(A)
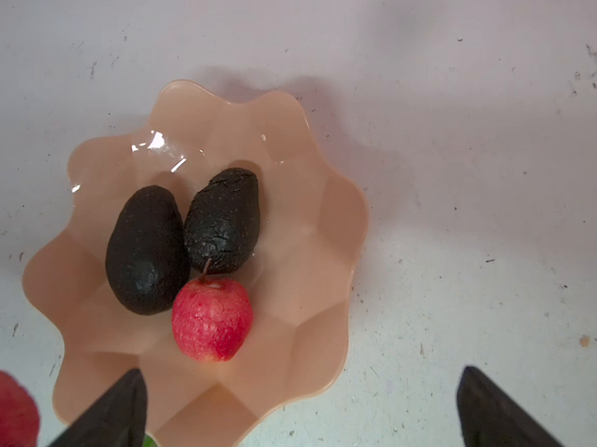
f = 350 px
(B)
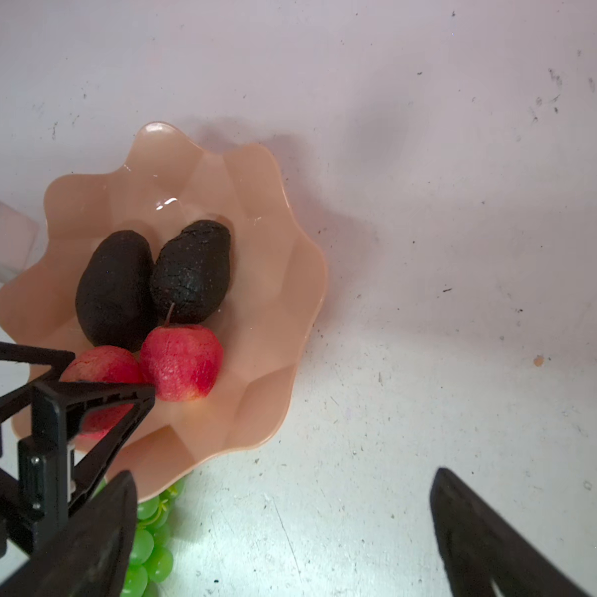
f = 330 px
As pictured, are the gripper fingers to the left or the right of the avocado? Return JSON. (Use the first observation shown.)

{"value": "right"}

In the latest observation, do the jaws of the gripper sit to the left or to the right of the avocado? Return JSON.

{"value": "right"}

